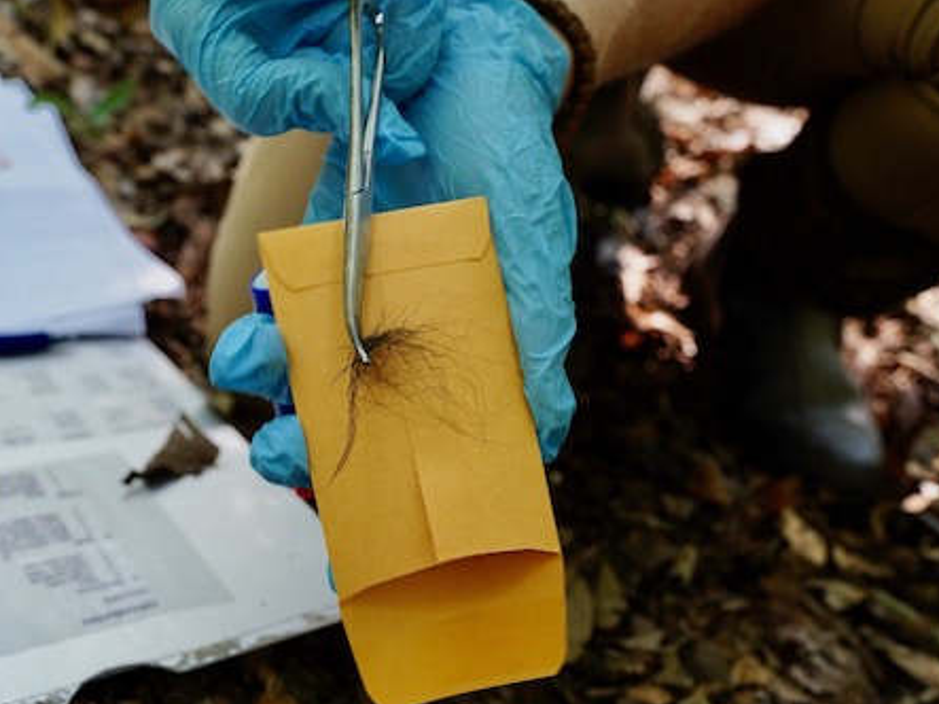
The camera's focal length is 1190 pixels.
the depth at point (461, 501)? Answer in a sentence.
=> Relative to the camera, point (461, 501) sits at a depth of 32.2 cm.
Is the gap between the camera and the metal forceps smaller than 20 cm?
=> no
How far is the blue nitrile glove @ (458, 164) from me, looking through this camera? Answer in a sentence.
=> The distance from the camera to the blue nitrile glove @ (458, 164) is 37.2 cm.
distance camera point (5, 537)
Answer in a sentence.
=> Point (5, 537) lies at roughly 44.8 cm from the camera.
